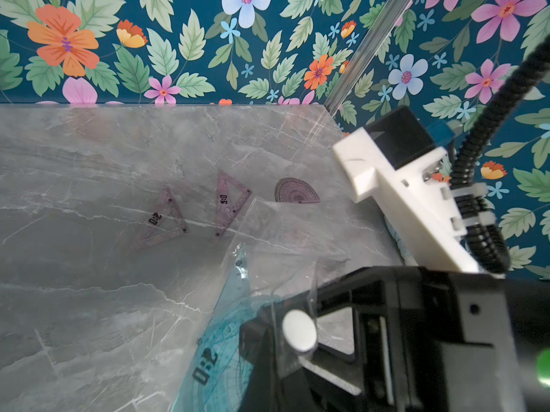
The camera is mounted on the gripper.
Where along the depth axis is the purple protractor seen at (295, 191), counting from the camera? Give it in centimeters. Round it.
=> Depth: 45 centimeters.
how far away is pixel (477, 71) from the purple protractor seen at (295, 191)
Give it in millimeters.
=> roughly 414 millimeters
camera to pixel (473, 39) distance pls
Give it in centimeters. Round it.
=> The depth is 43 centimeters.
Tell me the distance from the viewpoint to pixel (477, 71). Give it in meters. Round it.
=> The camera is 0.44 meters from pixel (477, 71).
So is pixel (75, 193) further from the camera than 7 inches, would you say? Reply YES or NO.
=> YES
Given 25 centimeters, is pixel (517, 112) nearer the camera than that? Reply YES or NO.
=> NO
